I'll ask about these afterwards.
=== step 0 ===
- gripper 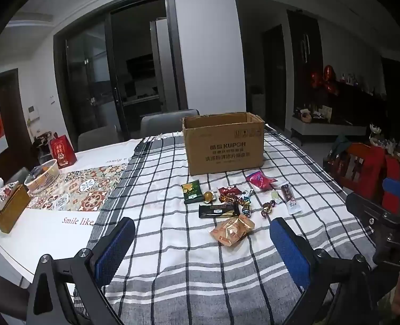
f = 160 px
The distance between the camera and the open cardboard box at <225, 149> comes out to 46 cm.
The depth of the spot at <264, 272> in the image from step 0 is 22 cm.
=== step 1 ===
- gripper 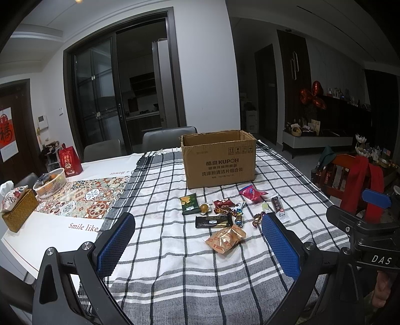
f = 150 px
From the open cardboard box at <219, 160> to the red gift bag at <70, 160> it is 89 cm.
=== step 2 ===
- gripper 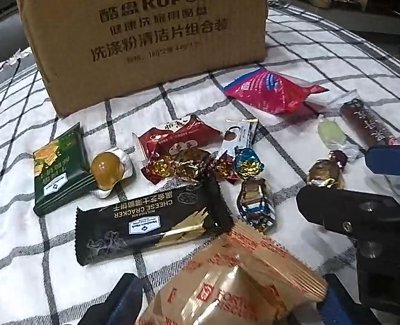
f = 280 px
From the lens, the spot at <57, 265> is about 15 cm away.
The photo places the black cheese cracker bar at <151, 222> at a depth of 15 cm.
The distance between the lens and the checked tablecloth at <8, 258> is 15 cm.
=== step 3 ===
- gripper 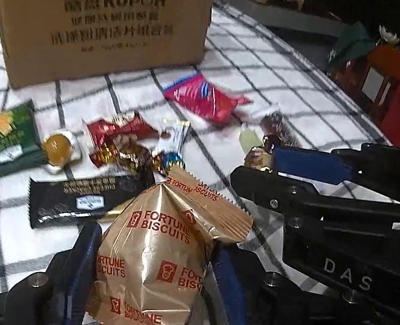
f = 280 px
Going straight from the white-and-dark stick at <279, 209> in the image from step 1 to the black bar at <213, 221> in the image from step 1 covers 18 cm.
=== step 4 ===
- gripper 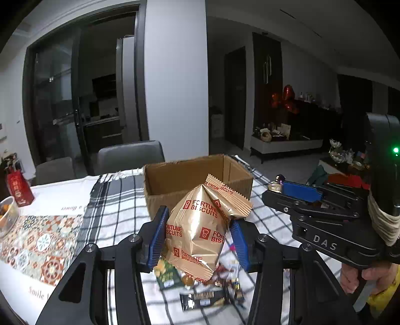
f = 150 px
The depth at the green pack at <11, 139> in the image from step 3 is 19 cm.
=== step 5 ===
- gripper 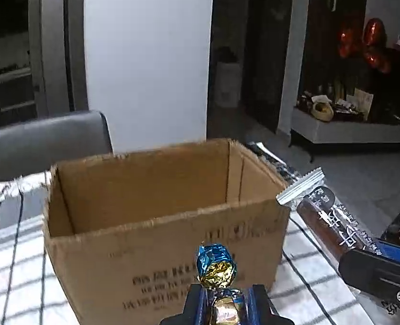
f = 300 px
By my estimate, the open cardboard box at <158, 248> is 24 cm from the camera.
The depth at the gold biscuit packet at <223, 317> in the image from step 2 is 9 cm.
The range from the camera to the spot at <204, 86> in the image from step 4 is 132 cm.
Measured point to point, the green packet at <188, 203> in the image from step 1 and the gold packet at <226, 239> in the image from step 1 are 17 cm apart.
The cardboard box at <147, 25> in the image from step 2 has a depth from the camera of 23 cm.
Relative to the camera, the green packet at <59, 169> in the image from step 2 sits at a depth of 19 cm.
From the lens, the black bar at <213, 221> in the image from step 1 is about 36 cm away.
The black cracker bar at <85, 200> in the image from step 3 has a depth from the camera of 18 cm.
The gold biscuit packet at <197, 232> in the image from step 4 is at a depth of 9 cm.
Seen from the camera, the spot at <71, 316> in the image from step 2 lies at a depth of 12 cm.
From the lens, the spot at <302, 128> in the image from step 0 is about 209 cm away.
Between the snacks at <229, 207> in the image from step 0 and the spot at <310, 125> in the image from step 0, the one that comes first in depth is the snacks at <229, 207> in the image from step 0.
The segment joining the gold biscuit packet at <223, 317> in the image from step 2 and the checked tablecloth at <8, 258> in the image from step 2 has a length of 16 cm.
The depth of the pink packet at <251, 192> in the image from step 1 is 43 cm.
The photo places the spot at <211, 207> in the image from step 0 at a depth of 37 cm.
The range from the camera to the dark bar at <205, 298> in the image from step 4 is 21 cm.
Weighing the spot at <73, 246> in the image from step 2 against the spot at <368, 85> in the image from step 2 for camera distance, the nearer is the spot at <73, 246> in the image from step 2.
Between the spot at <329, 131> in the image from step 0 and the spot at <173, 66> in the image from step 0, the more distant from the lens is the spot at <329, 131> in the image from step 0.
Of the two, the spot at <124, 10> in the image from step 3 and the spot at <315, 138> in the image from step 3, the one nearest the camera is the spot at <124, 10> in the image from step 3.
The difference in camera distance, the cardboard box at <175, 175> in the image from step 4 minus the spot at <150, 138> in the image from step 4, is -99 cm.
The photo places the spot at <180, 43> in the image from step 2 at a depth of 25 cm.
